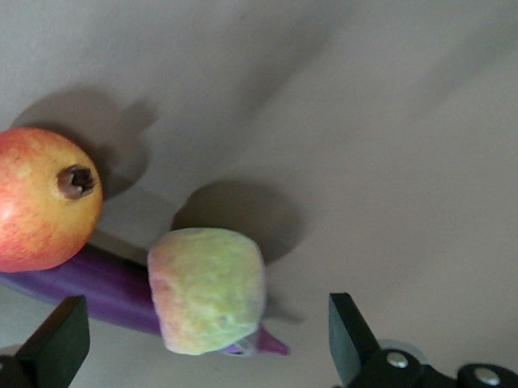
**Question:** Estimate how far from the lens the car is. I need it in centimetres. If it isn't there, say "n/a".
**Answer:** n/a

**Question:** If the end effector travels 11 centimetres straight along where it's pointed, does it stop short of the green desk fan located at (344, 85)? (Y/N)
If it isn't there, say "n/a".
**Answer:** n/a

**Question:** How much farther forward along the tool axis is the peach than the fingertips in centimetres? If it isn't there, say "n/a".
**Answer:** ~6 centimetres

